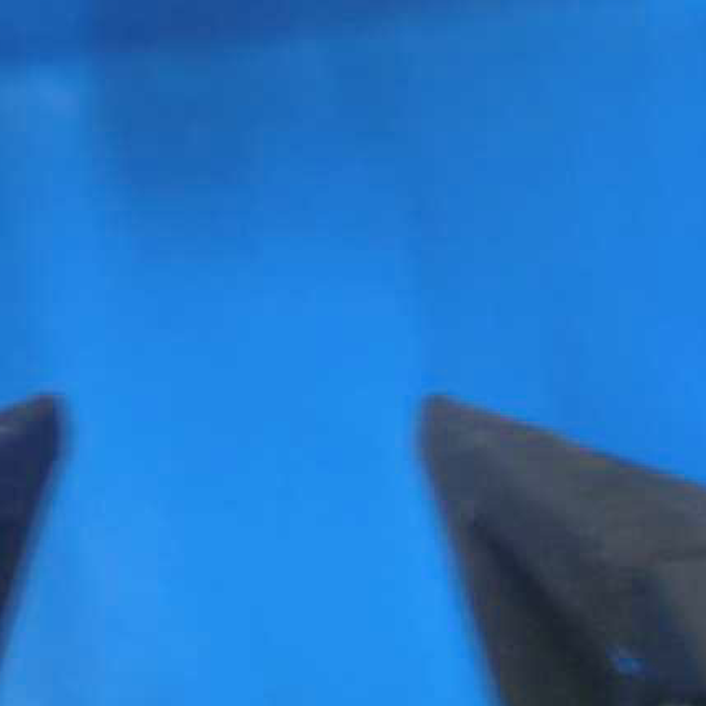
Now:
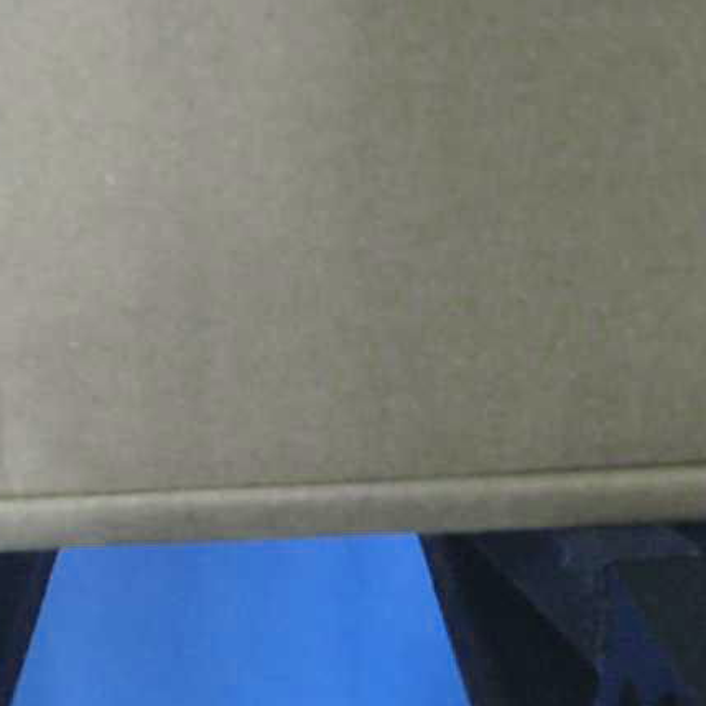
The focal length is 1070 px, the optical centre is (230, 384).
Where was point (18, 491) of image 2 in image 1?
out of view
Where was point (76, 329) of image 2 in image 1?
out of view
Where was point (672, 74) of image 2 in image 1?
out of view
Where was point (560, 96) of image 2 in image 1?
out of view
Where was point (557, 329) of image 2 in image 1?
out of view
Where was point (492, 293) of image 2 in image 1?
out of view
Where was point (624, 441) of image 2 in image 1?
out of view
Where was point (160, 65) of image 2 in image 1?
out of view
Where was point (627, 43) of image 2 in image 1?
out of view
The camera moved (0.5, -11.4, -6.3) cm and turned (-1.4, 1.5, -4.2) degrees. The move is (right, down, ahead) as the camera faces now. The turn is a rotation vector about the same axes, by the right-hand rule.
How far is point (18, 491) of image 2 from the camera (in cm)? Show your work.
Same point in image 1: out of view, so can't triangulate
Depth ≈ 9.4 cm
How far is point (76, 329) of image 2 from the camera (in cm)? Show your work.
Same point in image 1: out of view, so can't triangulate
Depth ≈ 8.7 cm
